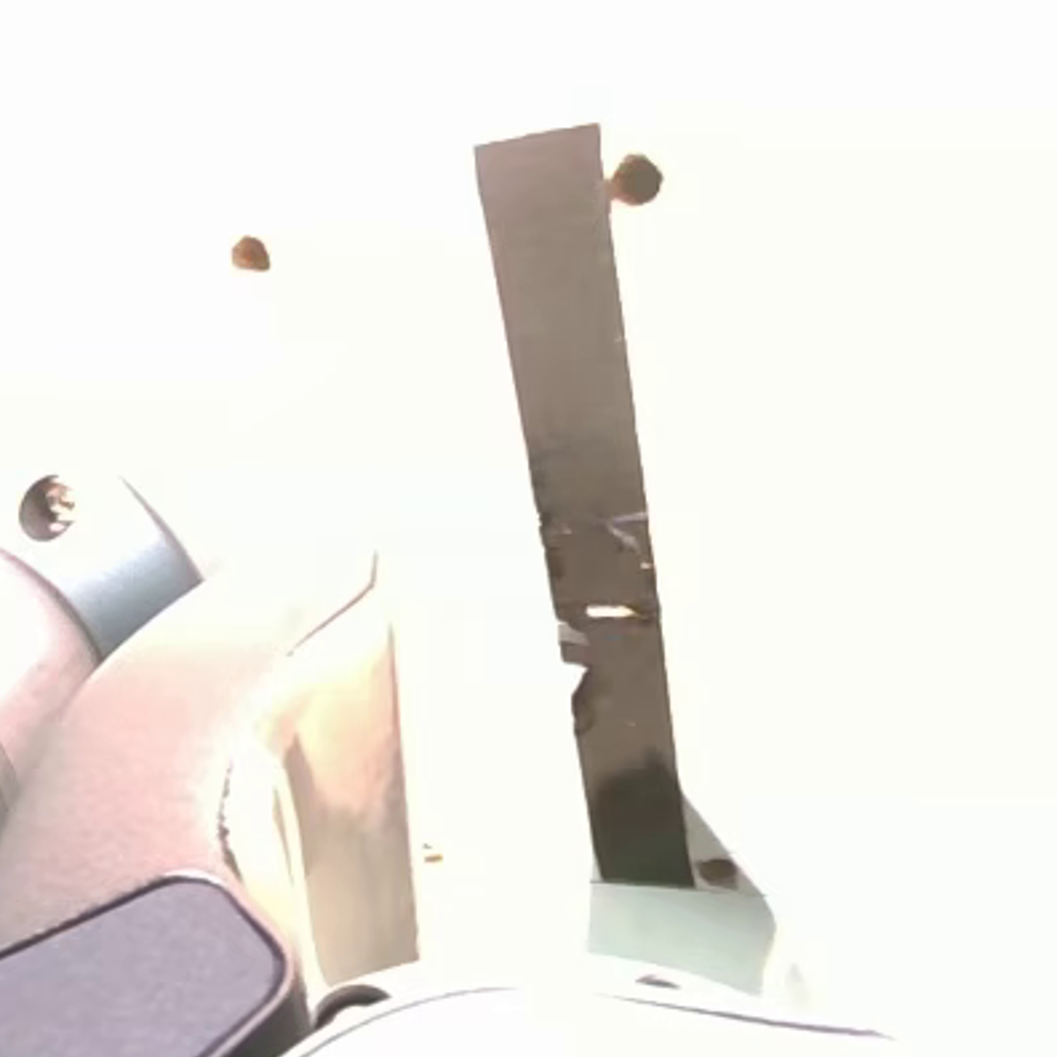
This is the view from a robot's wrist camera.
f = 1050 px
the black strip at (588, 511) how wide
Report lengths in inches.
0.7 in.

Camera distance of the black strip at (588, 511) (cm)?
18.2 cm.

